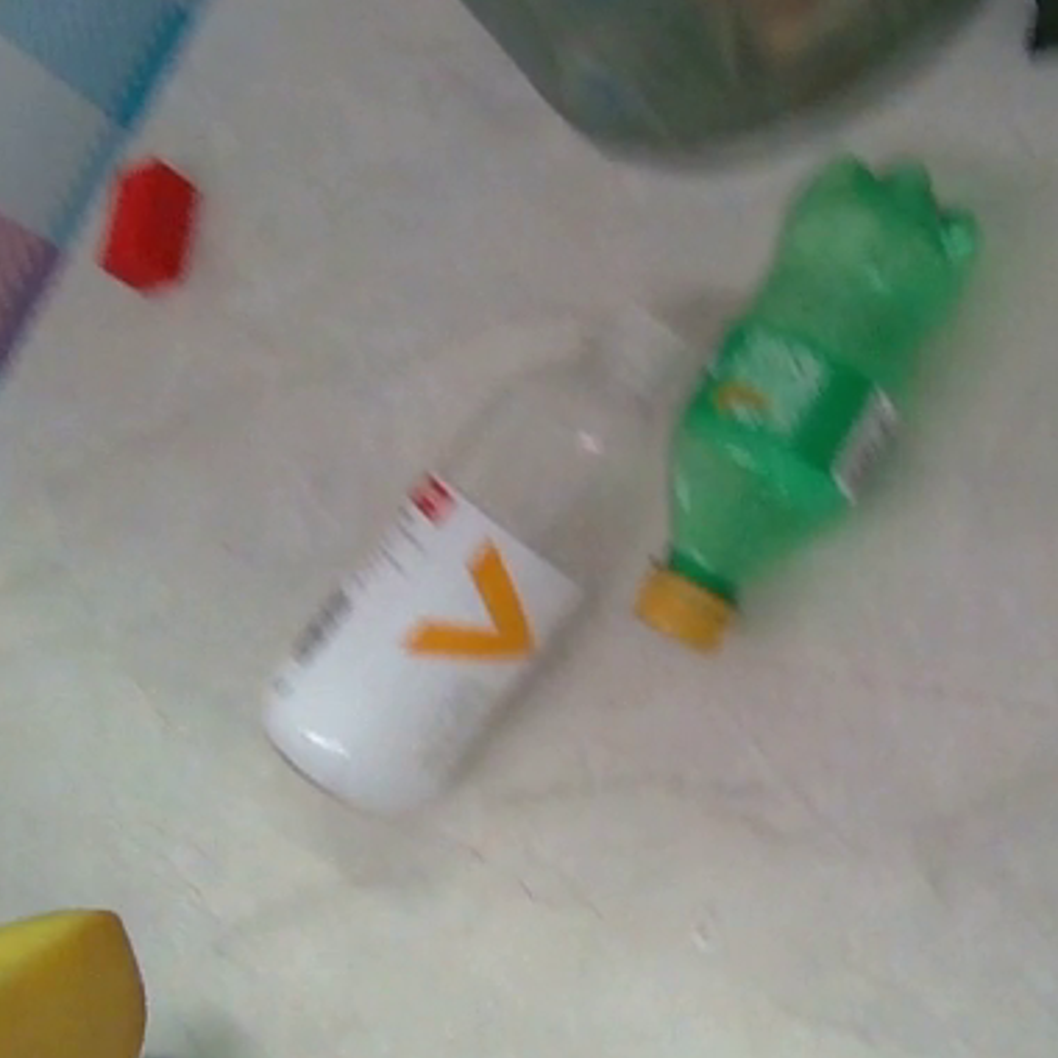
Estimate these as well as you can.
If the green bottle @ x=786, y=421 and the labelled bottle @ x=416, y=652 swapped places, would the green bottle @ x=786, y=421 end up farther right in the picture?

No.

If a visual-servo error is the small red block @ x=151, y=229's pixel position minus the labelled bottle @ x=416, y=652's, does the x part of that error point right or left?

Left.

If the image were flipped left-to-right, on which side of the small red block @ x=151, y=229 would the green bottle @ x=786, y=421 be, right or left?

Left.

A scanner reads this picture one horizontal line at a time, beginning with the bottom line. Which of the labelled bottle @ x=416, y=652 or the green bottle @ x=786, y=421 does it reach first?

The labelled bottle.

Suppose a leash fixed at the camera lets a toy go as far as the labelled bottle @ x=416, y=652 at most. Could the toy get to the small red block @ x=151, y=229?

No.

